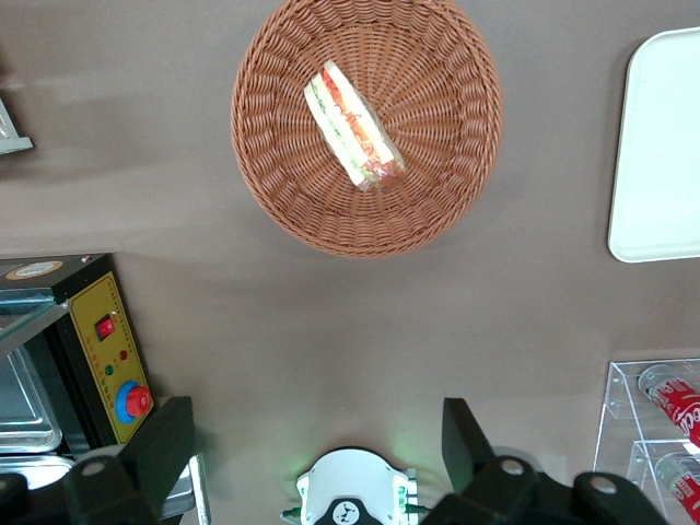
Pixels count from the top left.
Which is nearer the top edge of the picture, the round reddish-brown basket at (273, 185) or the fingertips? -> the round reddish-brown basket at (273, 185)
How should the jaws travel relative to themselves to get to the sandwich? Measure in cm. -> 1.3cm right, 15.1cm up, 28.5cm forward
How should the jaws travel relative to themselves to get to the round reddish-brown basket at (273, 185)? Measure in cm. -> 8.0cm left, 9.3cm up, 36.5cm forward
